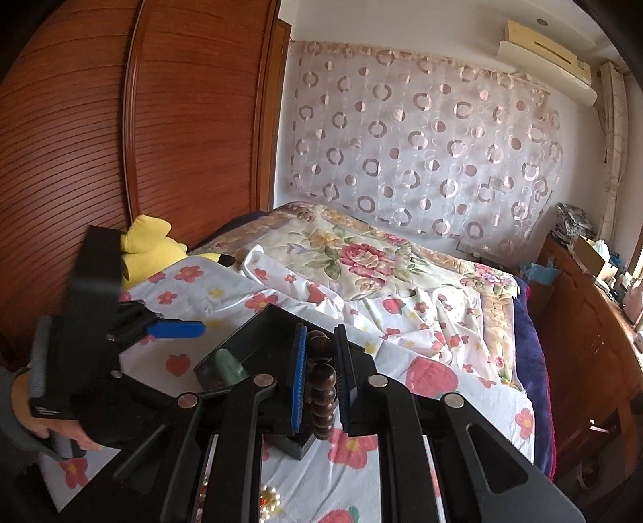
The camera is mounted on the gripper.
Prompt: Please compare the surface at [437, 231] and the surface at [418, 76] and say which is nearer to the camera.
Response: The surface at [418, 76]

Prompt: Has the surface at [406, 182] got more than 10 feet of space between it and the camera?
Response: No

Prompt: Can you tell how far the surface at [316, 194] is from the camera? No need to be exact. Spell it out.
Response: Seven feet

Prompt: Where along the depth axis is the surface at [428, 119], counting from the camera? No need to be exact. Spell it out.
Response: Five feet

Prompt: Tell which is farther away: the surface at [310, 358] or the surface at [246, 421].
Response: The surface at [310, 358]

